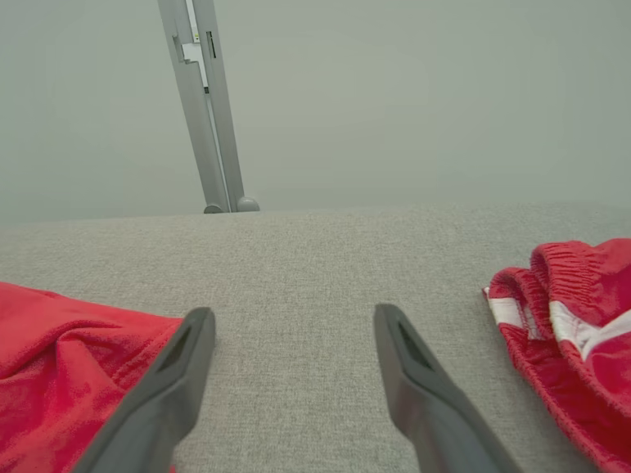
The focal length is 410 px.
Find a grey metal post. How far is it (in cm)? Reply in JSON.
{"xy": [202, 100], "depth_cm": 63.2}
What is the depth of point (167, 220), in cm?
42.0
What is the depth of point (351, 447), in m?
0.186
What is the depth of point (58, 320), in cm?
20.1
